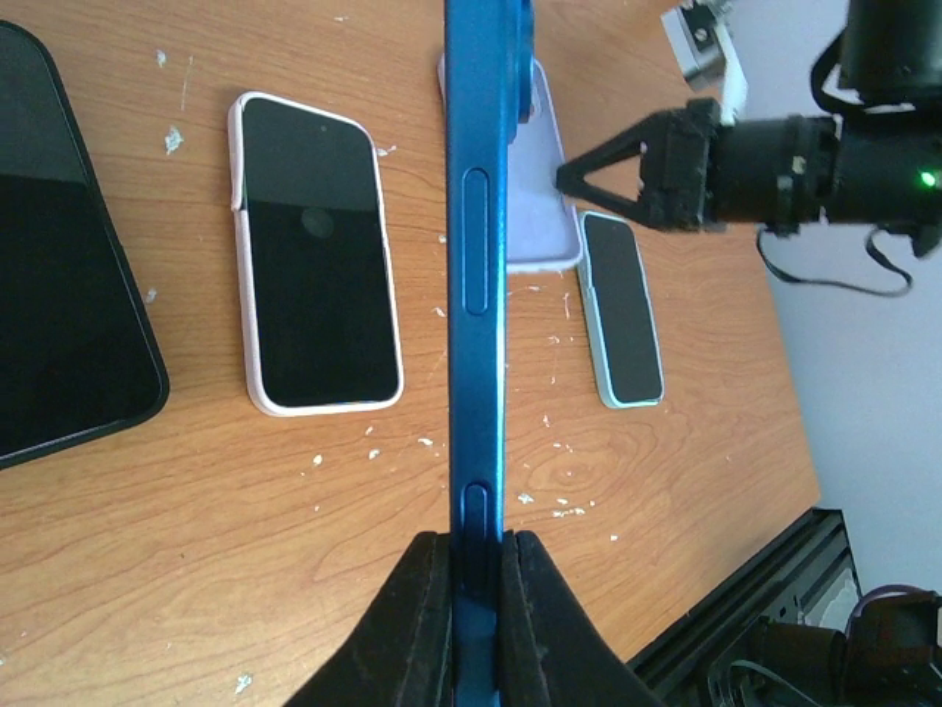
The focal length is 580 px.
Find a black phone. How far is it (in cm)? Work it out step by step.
Position in the image: (315, 268)
Endpoints: (303, 106), (327, 412)
Span in pixels = sqrt((327 - 303)^2 + (412 - 106)^2) = 307 px
Real span: about 14.9 cm
Depth = focal length * real span / span in pixels = 580 * 14.9 / 307 = 28.1 cm
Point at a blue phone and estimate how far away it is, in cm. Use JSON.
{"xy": [489, 33], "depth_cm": 6.7}
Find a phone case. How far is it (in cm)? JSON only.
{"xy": [237, 155], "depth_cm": 25.3}
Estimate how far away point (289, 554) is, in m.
0.24
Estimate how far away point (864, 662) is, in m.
0.40
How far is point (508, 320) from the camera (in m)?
0.37
